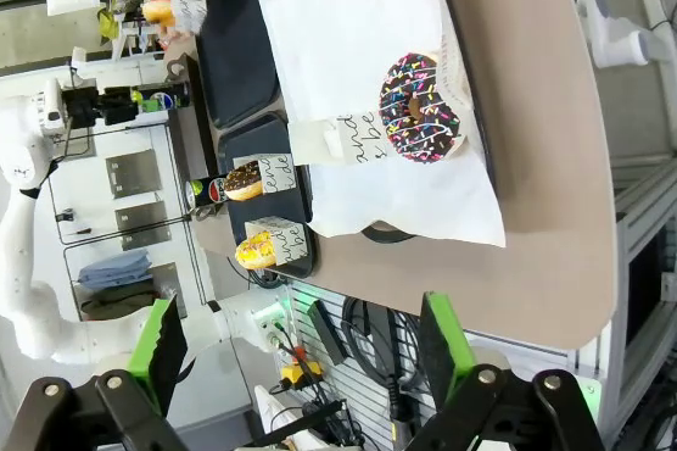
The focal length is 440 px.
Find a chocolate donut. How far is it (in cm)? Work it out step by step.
Location: (424, 133)
Endpoints: (396, 63), (436, 160)
Apparent span = √((436 - 396)² + (160 - 63)²) = 105 px
Physical span ≈ 8.6 cm
Depth = focal length · physical span / apparent span = 440 · 8.6 / 105 = 36.0 cm
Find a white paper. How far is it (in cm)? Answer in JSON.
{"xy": [289, 234], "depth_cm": 64.7}
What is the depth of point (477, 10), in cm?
31.6
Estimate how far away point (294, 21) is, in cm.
50.0
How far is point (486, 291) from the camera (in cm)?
36.9
